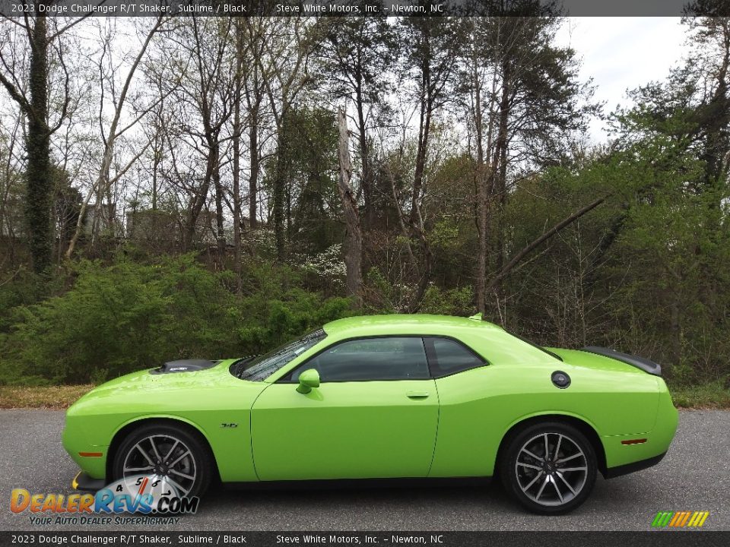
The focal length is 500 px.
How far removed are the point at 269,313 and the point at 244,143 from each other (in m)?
11.3

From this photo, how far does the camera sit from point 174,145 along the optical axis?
22328mm

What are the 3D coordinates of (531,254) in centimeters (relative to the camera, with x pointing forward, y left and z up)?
(1734, -577, 67)

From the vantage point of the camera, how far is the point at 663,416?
11.4ft

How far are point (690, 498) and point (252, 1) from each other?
56.5 ft

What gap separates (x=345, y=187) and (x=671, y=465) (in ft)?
30.9

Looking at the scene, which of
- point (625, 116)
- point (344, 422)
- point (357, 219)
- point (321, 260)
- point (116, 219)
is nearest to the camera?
point (344, 422)

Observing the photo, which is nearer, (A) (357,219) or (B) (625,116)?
(A) (357,219)

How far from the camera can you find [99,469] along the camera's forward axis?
11.1ft

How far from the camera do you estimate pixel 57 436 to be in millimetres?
5070

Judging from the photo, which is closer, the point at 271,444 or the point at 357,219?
the point at 271,444

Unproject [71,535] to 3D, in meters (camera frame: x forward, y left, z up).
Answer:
(3.11, 1.82, -1.63)

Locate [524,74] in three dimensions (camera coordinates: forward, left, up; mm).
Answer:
(17047, -5440, 6816)

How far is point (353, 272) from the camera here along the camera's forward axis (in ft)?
43.8

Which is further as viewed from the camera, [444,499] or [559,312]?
[559,312]

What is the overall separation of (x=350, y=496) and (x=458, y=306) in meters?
10.3

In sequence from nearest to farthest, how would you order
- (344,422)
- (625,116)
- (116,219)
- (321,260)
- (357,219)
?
1. (344,422)
2. (357,219)
3. (625,116)
4. (321,260)
5. (116,219)

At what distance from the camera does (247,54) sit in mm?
15648

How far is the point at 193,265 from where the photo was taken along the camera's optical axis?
11859 mm

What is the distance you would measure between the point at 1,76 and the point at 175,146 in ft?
21.9

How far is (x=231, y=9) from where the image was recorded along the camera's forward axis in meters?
15.9

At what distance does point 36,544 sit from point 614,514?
371 cm

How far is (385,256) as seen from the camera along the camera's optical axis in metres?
18.5
